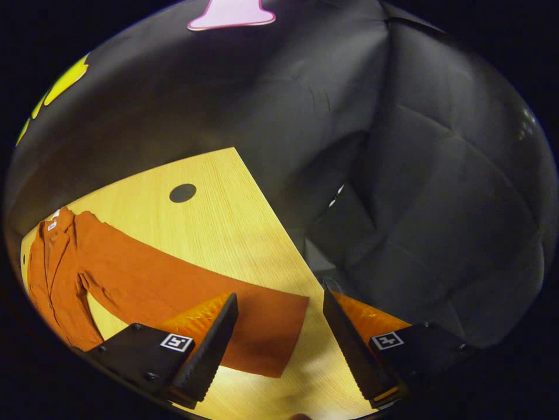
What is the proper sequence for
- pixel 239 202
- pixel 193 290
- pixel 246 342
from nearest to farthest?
pixel 246 342 → pixel 193 290 → pixel 239 202

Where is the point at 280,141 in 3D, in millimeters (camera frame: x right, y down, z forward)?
(4, -209, 472)

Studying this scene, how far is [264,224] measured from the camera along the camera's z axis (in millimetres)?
251

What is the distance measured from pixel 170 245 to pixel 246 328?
0.512ft

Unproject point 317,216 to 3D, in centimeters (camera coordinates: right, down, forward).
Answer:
(16.1, 3.2, 77.8)

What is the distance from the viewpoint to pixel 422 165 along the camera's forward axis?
0.339 metres

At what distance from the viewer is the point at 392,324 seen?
0.243ft

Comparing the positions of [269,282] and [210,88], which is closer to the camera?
[269,282]

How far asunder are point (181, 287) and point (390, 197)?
52.3 centimetres

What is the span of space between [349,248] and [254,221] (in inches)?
20.03

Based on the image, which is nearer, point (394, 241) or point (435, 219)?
point (435, 219)

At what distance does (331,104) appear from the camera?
16.40 inches

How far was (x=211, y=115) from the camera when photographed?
1.141 ft

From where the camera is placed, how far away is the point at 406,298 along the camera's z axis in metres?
0.425

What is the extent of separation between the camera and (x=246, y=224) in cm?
25.2

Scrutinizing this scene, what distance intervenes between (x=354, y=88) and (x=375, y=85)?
0.064 meters

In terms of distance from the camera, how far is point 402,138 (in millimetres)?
364

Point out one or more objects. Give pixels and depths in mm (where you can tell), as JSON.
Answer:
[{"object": "shirt", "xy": [59, 273]}, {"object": "tabletop", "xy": [216, 228], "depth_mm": 245}]
